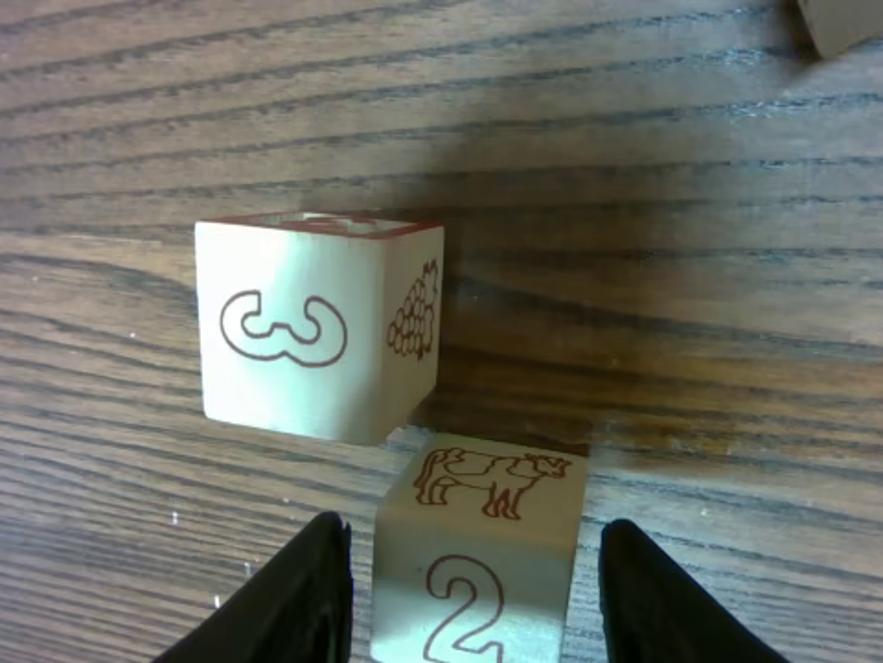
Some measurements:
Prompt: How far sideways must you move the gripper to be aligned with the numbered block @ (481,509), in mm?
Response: From here, 1 millimetre to the left.

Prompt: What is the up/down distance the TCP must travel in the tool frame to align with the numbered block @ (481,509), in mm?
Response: Should be 7 millimetres up.

